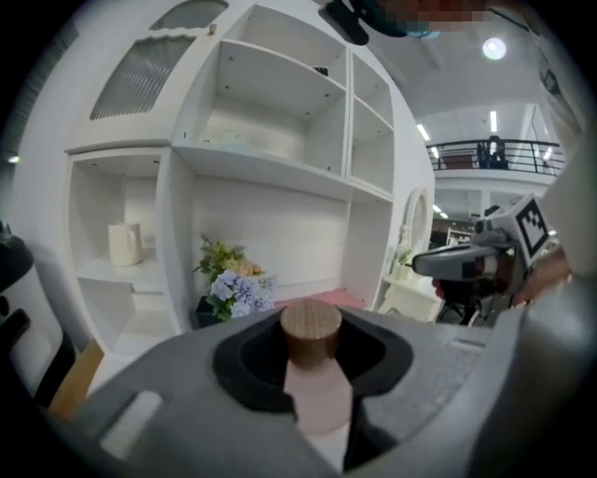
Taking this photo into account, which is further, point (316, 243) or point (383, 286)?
point (383, 286)

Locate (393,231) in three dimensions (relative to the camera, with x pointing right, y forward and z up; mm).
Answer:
(723, 1001, 40)

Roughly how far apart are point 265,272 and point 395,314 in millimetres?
1088

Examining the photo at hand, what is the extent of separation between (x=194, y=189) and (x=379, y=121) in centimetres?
72.5

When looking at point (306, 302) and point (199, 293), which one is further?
point (199, 293)

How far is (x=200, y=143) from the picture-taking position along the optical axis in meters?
0.196

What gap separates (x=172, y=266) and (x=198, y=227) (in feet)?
0.712

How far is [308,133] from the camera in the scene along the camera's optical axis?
513mm

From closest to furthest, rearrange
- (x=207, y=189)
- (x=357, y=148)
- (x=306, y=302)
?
(x=306, y=302)
(x=207, y=189)
(x=357, y=148)

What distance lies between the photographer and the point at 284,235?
0.574 meters

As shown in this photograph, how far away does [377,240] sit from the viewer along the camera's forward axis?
22.58 inches

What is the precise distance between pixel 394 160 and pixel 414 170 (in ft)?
3.337

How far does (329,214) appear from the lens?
0.667 metres

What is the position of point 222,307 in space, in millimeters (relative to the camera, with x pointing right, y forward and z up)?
(-184, 282, -164)

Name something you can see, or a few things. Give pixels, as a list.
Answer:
- small bottle [312, 373]

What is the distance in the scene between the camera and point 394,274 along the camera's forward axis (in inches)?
39.87

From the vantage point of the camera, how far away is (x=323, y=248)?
26.86 inches

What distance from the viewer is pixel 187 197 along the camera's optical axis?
1.040 ft
